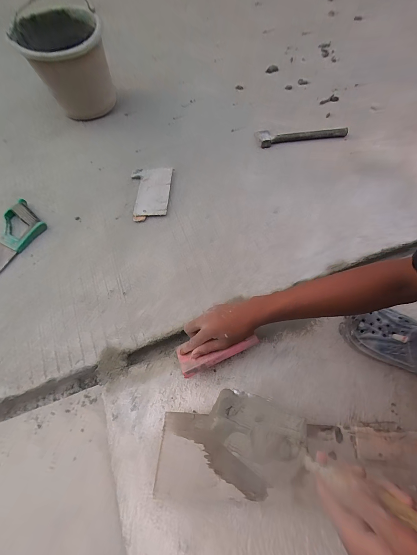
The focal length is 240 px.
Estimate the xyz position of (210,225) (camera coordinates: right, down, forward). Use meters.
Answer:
(0.008, -0.132, 0.643)

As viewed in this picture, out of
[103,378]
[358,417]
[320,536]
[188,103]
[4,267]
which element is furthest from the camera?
[188,103]

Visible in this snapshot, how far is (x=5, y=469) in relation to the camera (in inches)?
17.04

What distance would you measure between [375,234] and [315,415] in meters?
0.468

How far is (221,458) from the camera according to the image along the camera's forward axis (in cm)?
36.9

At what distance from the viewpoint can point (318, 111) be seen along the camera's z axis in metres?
0.854

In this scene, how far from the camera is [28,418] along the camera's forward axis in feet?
1.534

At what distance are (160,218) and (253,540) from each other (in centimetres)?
66.8

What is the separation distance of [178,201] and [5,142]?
62.5cm

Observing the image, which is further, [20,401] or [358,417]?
[20,401]

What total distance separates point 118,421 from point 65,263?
1.296 feet

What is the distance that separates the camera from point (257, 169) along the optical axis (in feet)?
2.393

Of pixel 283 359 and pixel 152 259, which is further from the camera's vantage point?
pixel 152 259

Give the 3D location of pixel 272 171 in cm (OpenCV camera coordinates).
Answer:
(19.0, -31.0, 72.6)

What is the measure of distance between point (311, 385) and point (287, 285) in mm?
224

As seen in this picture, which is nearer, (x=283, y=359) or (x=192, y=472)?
(x=192, y=472)

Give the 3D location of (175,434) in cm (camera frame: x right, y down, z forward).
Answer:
(-5.5, 26.4, 38.9)

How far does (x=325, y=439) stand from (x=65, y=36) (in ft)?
4.227

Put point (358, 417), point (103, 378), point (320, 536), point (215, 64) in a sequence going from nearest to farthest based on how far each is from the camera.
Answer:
point (320, 536)
point (358, 417)
point (103, 378)
point (215, 64)

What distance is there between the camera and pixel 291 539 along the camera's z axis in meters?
0.333

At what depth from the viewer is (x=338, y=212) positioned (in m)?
0.639

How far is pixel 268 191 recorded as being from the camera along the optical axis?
712 millimetres

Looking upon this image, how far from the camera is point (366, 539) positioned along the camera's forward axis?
0.192 metres
